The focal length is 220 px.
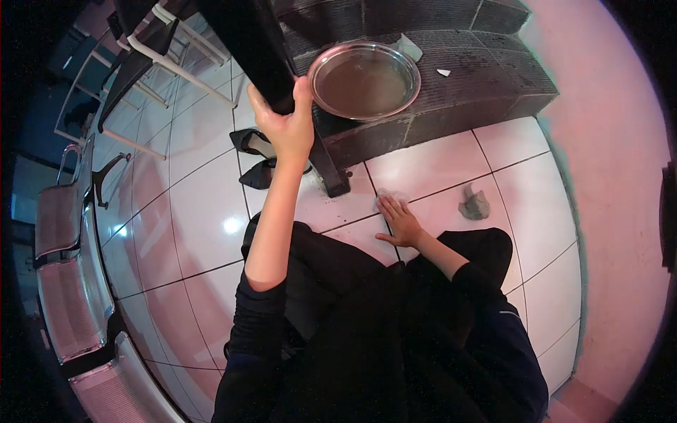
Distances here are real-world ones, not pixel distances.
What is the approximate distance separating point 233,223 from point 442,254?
63.8 cm

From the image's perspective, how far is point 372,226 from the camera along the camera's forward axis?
61.3cm

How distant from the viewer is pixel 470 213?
576 millimetres

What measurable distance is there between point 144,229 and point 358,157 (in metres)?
1.094

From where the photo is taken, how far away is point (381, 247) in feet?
1.987

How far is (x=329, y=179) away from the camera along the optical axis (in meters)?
0.521

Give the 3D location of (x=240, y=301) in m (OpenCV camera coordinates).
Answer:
(-0.141, 0.114, 0.256)

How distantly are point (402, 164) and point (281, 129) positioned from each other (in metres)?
0.473

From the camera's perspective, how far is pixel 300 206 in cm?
64.6

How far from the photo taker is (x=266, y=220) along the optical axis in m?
0.265

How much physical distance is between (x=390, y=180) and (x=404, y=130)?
0.527 ft

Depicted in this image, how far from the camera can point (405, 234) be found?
53.8 cm

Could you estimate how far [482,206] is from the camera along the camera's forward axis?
533 mm

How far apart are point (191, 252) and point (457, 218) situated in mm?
942

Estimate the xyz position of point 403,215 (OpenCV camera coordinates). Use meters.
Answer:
(0.156, -0.005, 0.565)

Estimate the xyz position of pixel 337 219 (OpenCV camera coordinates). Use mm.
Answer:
(-20, 7, 628)

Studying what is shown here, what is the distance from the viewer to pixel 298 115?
0.214m
